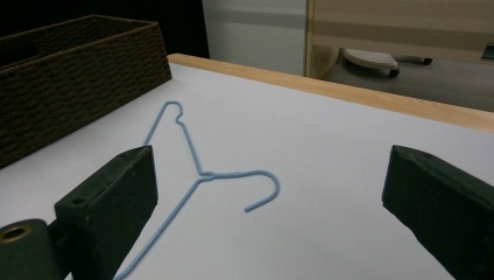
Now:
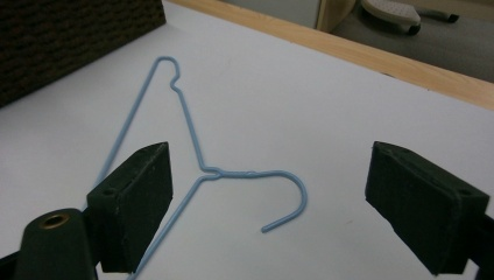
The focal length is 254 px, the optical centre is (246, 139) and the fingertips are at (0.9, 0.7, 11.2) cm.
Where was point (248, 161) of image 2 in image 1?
[235, 166]
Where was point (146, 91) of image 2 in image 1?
[156, 126]
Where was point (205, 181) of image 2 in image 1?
[202, 182]
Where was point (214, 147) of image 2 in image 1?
[210, 158]
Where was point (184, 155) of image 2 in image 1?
[186, 166]
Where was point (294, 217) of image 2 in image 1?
[270, 200]
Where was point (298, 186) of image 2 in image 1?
[272, 179]
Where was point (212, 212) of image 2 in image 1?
[207, 202]
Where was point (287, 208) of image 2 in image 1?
[264, 193]
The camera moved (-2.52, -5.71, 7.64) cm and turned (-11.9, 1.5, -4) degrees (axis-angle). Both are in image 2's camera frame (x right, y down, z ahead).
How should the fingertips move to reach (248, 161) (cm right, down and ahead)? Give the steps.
Match in image 1: (235, 166)
Lens distortion: small
Corrected for the turn = (235, 166) rotated by (11.9, -1.5, 4) degrees = (228, 112)
Disparity in y = 112 − 161 = -49 px
Pixels from centre = 112 − 139 = -27 px
Depth = (focal length × move down − pixels from centre × move ahead) ÷ disparity = (254 × (-5.71) − (-27) × 7.64) ÷ (-49) = (-1450.34 − (-206.28)) ÷ (-49) = -1244.06 ÷ (-49) = 25.4 cm
Right of the camera = (x − centre x) × depth ÷ focal length = (248 − 246) × 25.4 ÷ 254 = 0.2 cm
Down from the camera = (y − centre y) × depth ÷ focal length = (161 − 139) × 25.4 ÷ 254 = 2.2 cm
Offset = (right, down, depth) − fingertips = (0.2, 2.2, 25.4) − (0.9, 0.7, 11.2) = (-0.7, 1.5, 14.2) cm
If I closed now, would that point be between the fingertips? no
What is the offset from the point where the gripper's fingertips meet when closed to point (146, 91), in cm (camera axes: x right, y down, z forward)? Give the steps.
Match in image 1: (156, 126)
Lens distortion: small
Corrected for the turn = (156, 126) rotated by (11.9, -1.5, 4) degrees = (148, 64)
Disparity in y = 64 − 91 = -27 px
Pixels from centre = 64 − 139 = -75 px
Depth = (focal length × move down − pixels from centre × move ahead) ÷ disparity = (254 × (-5.71) − (-75) × 7.64) ÷ (-27) = (-1450.34 − (-573)) ÷ (-27) = -877.34 ÷ (-27) = 32.5 cm
Right of the camera = (x − centre x) × depth ÷ focal length = (146 − 246) × 32.5 ÷ 254 = -12.8 cm
Down from the camera = (y − centre y) × depth ÷ focal length = (91 − 139) × 32.5 ÷ 254 = -6.1 cm
Offset = (right, down, depth) − fingertips = (-12.8, -6.1, 32.5) − (0.9, 0.7, 11.2) = (-13.7, -6.8, 21.3) cm
If I closed now, would that point be between the fingertips? no
